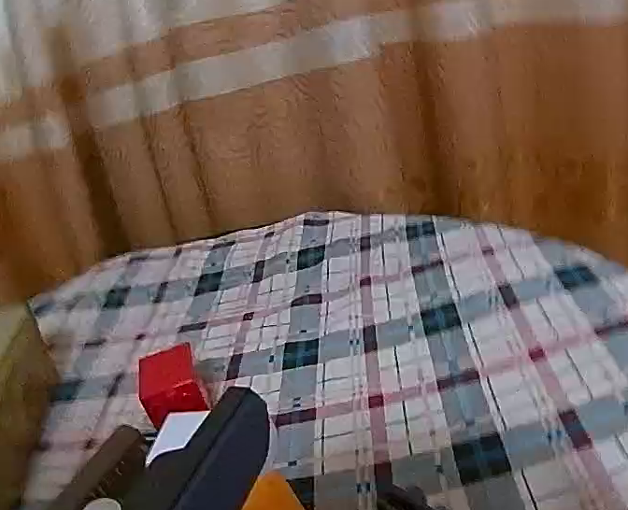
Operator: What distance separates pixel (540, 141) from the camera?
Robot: 22.2 in
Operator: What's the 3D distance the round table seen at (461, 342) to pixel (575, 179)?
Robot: 14.5 in
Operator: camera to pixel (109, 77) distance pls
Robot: 19.9 in
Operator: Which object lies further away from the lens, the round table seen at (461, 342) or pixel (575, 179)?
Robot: pixel (575, 179)
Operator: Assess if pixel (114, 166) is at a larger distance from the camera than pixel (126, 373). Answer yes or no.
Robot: yes
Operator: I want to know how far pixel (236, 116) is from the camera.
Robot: 19.5 in
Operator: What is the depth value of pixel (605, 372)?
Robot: 9.0 in
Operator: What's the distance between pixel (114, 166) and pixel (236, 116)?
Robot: 5.7 in
